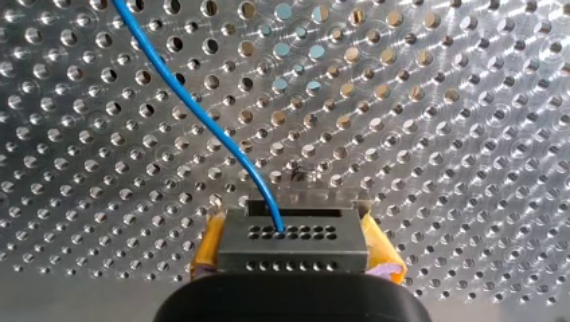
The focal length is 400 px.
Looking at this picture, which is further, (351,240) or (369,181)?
(369,181)

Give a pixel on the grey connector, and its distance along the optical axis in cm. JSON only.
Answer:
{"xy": [293, 240], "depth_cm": 11.2}

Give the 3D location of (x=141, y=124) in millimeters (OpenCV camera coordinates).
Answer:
(-90, -30, 251)

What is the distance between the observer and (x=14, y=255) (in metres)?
0.299

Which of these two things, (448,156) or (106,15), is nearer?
(106,15)

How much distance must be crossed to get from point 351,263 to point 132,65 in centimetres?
18.7

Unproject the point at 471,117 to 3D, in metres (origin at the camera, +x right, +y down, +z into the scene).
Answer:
(0.110, -0.033, 0.242)

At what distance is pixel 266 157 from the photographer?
25.8cm

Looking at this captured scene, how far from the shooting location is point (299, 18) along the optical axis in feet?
0.724

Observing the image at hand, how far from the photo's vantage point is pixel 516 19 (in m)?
0.217

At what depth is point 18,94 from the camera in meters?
0.245

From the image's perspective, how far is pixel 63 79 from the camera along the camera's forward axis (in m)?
0.240

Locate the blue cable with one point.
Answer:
(195,113)

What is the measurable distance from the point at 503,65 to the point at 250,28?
0.143 metres

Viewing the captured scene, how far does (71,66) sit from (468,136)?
239 mm

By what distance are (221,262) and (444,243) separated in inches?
8.53

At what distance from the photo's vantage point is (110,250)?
295 millimetres

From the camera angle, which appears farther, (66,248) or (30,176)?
(66,248)

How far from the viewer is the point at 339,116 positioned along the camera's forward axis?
245mm
